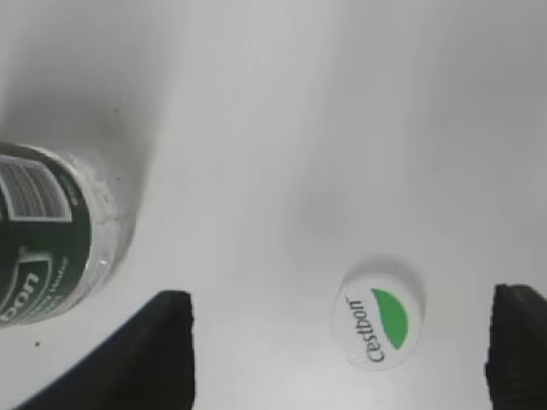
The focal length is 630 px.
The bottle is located ten centimetres from the end effector's fingertips.
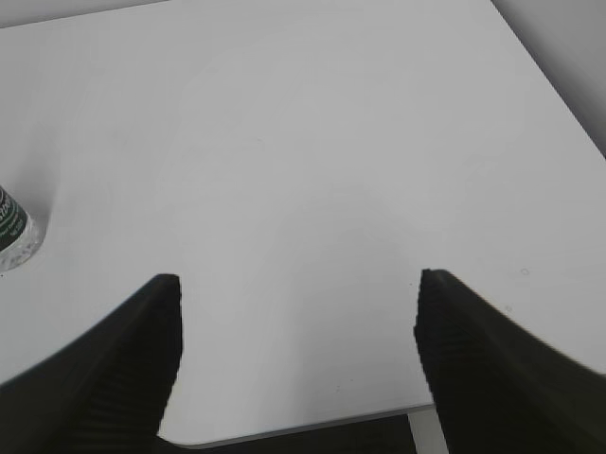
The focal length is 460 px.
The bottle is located thirty-six centimetres from the end effector's fingertips.
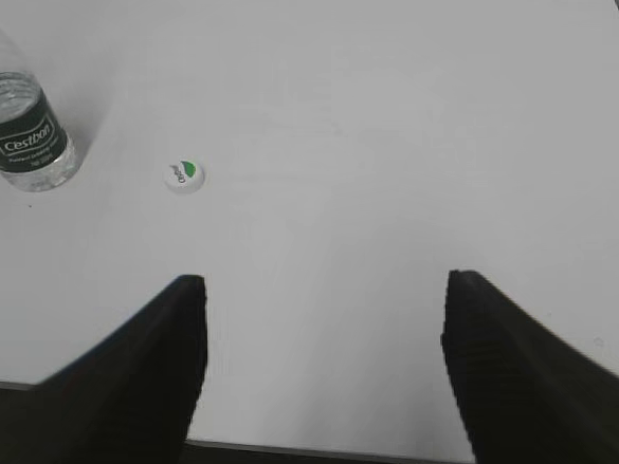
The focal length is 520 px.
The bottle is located thirty-five centimetres from the end effector's fingertips.
